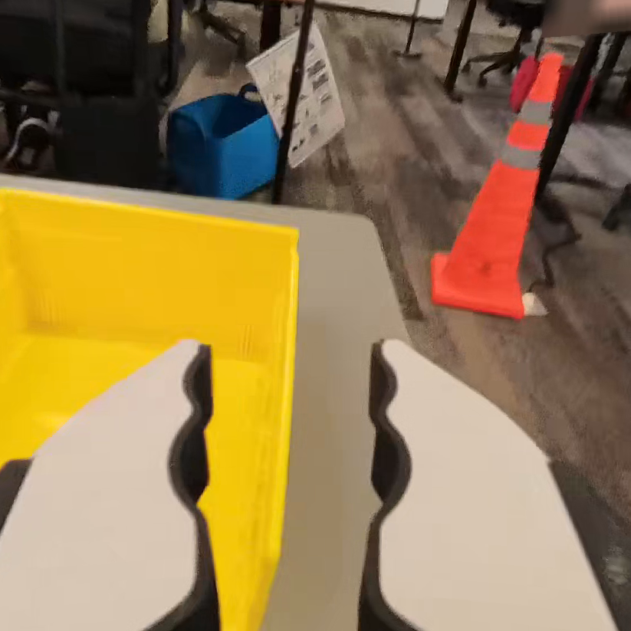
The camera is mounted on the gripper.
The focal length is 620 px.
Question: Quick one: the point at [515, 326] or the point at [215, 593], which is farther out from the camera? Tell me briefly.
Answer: The more distant is the point at [515, 326].

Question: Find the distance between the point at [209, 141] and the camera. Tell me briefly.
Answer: I'd say 217.9 cm.

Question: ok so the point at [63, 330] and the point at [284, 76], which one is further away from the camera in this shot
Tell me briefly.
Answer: The point at [284, 76] lies farther out.

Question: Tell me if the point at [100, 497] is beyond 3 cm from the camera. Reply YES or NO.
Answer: YES

